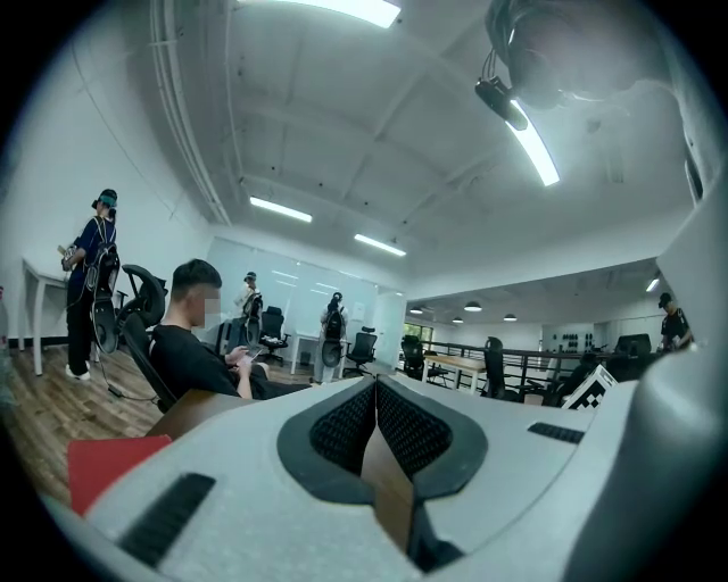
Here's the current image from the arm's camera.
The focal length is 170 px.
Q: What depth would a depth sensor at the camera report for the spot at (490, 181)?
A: 2.35 m.
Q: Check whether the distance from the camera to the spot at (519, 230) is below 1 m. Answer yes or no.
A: No.
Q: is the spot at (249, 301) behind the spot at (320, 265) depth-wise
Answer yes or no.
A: No.
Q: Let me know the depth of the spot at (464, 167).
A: 2.24 m.
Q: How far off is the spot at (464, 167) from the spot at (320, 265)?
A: 3.69 m.
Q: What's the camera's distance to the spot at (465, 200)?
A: 2.99 m.
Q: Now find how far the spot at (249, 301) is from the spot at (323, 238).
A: 2.60 m.
